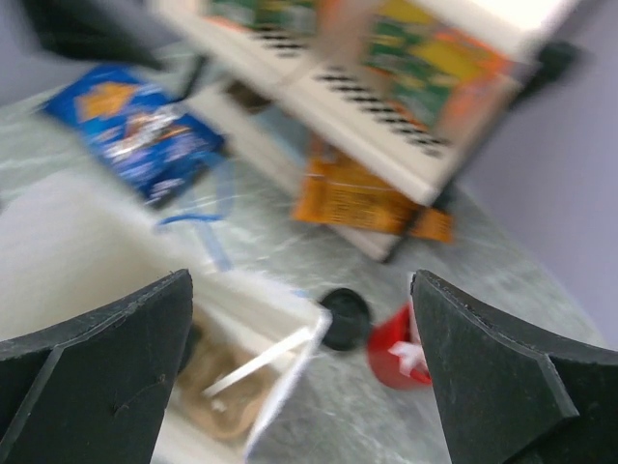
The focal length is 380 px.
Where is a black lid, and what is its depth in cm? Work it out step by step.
Pixel: (349, 333)
Edge pixels: (344, 288), (347, 350)
Size in pixels = sqrt((347 - 344)^2 + (350 - 288)^2) = 62 px
Actual size: about 9.2 cm
Distance from the camera = focal length * actual size / size in pixels = 380 * 9.2 / 62 = 56.4 cm
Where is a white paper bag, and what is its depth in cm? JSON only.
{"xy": [82, 246], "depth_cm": 39.9}
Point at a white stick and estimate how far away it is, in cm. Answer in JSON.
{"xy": [291, 342], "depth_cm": 40.6}
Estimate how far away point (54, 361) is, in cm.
7.1
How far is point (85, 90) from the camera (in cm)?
67.5
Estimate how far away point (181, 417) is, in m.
0.503
